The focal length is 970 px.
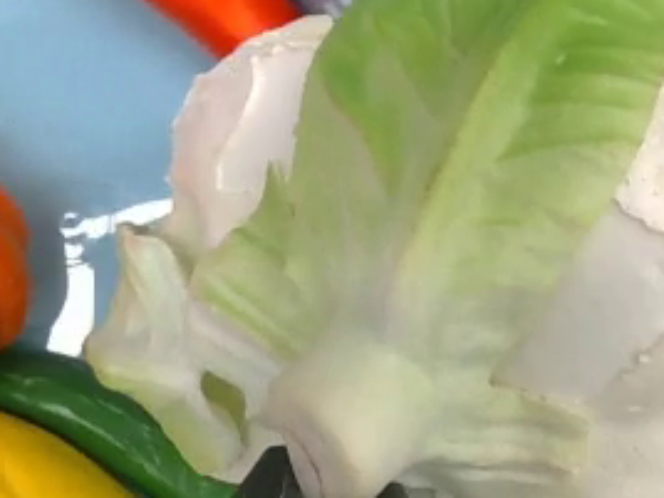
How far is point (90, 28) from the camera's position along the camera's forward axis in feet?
1.029

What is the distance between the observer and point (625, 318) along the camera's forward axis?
13.2cm

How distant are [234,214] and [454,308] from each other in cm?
4.9

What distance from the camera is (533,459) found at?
131 millimetres

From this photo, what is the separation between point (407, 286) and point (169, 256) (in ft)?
0.181

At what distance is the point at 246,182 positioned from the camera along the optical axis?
16.0cm

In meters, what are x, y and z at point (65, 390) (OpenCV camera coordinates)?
(-0.078, 0.042, 0.286)

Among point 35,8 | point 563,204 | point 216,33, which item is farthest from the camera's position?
point 35,8

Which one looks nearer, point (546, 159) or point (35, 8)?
point (546, 159)

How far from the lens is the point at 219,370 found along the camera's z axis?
0.151 metres

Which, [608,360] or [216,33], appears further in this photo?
[216,33]

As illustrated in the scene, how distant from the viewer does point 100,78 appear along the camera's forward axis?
0.314m

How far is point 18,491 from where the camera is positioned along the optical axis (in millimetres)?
255

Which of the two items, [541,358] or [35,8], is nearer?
[541,358]

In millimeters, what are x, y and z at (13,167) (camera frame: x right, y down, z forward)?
(-99, -25, 311)

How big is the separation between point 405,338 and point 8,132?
8.69 inches

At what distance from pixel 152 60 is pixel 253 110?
6.51 inches

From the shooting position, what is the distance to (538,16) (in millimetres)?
126

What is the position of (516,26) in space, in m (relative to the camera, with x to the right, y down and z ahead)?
(0.024, -0.028, 0.126)

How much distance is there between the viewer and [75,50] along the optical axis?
1.028ft

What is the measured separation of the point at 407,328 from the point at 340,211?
20mm

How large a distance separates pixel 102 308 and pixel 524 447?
20.8 centimetres

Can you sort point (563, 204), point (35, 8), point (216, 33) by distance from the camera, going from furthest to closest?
point (35, 8) → point (216, 33) → point (563, 204)
